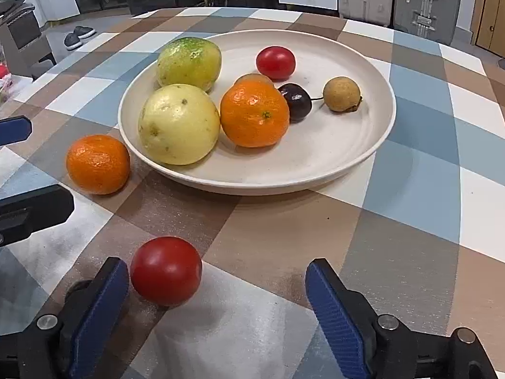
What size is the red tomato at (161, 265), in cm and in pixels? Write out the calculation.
Physical span ≈ 3.1 cm
Endpoints: (141, 245), (192, 296)
Span in pixels = √((192 − 141)² + (296 − 245)²) = 72 px
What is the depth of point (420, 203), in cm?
14.4
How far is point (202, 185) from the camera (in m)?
0.145
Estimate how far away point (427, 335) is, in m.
0.065
